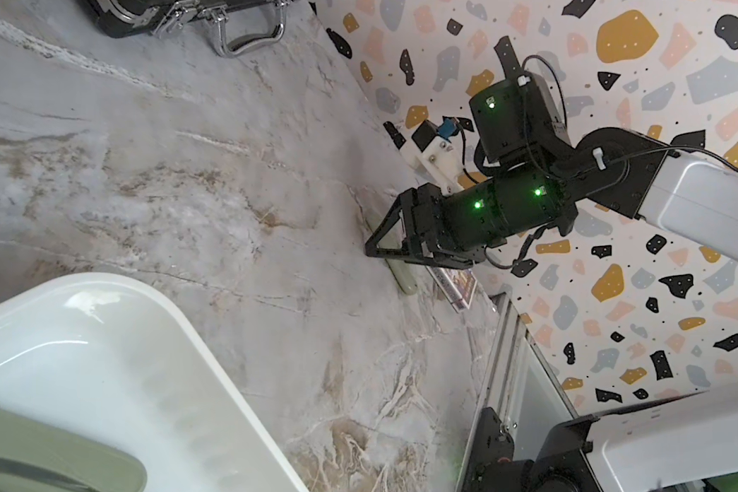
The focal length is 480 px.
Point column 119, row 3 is 3.8 cm above the table.
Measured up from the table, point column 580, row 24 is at 25.7 cm.
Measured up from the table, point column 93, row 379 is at 0.0 cm.
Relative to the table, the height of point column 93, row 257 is 0.0 cm.
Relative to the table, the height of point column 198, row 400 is 4.5 cm.
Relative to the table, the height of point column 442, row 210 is 10.4 cm.
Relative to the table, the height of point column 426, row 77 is 6.3 cm.
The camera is 31.4 cm above the table.
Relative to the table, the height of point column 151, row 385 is 1.7 cm.
